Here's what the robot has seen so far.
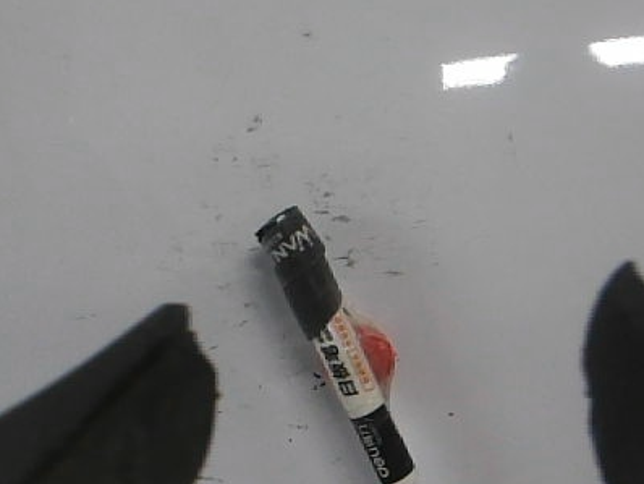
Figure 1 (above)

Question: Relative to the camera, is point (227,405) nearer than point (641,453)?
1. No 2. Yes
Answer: 1

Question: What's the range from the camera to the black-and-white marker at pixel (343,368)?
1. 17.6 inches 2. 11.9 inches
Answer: 2

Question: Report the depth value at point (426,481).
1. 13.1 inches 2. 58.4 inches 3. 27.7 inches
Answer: 1

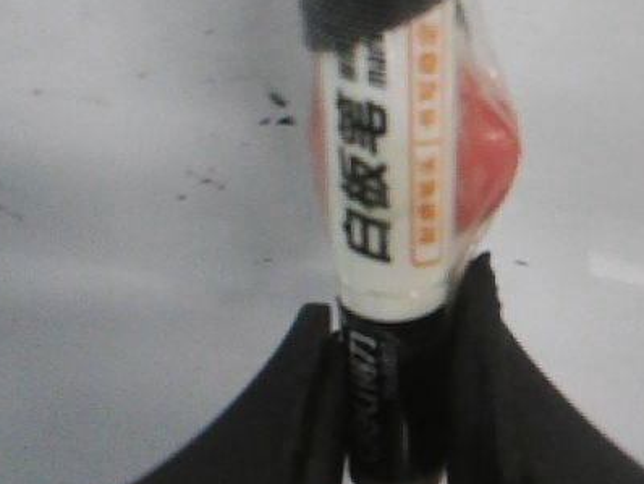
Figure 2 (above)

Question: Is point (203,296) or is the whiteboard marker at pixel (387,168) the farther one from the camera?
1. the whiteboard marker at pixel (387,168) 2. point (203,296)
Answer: 2

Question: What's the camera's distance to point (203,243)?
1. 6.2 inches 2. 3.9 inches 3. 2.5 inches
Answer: 1

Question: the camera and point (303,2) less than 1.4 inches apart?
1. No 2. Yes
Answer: 1

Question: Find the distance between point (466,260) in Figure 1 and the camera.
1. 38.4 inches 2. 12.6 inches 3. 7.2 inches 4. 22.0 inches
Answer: 2

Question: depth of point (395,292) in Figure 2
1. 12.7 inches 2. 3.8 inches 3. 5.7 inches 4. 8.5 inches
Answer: 2

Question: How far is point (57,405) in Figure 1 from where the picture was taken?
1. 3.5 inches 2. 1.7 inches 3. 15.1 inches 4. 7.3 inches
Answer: 1

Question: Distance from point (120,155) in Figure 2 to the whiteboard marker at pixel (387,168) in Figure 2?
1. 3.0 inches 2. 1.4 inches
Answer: 1

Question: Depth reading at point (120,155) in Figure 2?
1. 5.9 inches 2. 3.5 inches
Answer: 1

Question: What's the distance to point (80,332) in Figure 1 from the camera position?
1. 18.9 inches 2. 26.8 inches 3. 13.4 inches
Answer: 3

